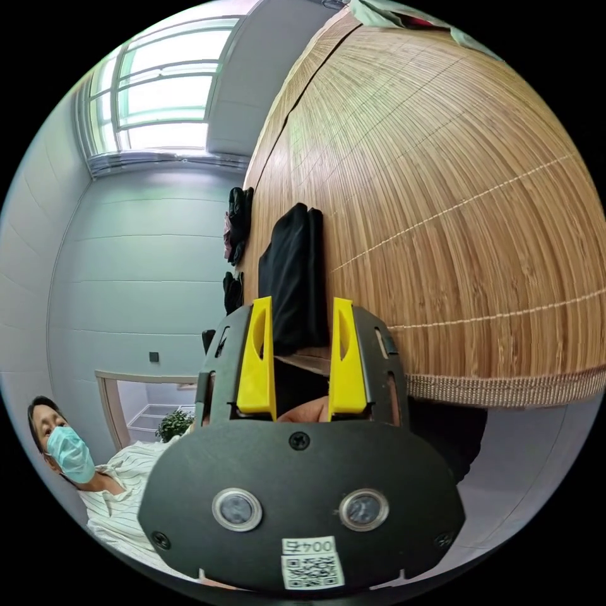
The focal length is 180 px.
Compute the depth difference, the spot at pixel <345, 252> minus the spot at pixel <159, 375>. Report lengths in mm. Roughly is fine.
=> -1726 mm
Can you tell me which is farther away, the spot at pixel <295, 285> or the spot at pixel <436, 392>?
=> The spot at pixel <295, 285>
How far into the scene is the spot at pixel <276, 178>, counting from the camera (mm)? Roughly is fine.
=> 629 mm
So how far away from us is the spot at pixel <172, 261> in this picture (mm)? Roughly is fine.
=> 2191 mm
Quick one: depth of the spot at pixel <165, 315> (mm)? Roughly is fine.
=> 2096 mm
